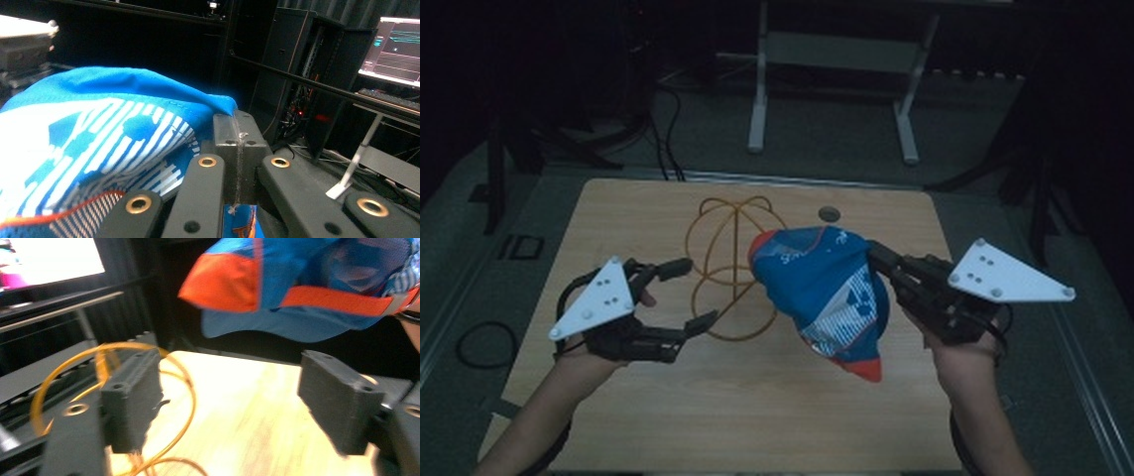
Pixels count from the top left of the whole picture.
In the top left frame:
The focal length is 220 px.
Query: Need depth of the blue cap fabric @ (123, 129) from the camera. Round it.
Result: about 8 cm
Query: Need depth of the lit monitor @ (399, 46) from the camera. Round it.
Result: about 126 cm
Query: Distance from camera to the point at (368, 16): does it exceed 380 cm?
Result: no
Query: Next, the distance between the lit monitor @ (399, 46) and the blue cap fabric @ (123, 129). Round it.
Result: about 170 cm
